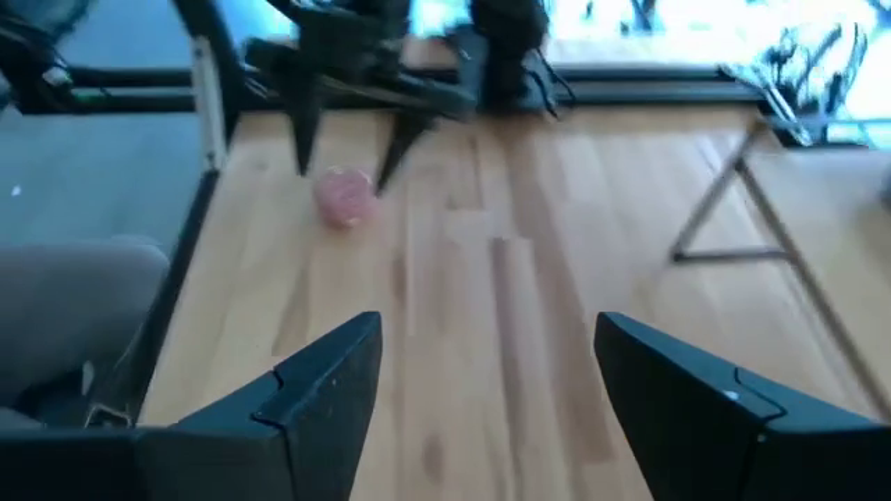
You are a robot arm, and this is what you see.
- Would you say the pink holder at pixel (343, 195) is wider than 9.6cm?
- no
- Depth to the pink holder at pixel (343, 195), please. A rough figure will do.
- about 48cm
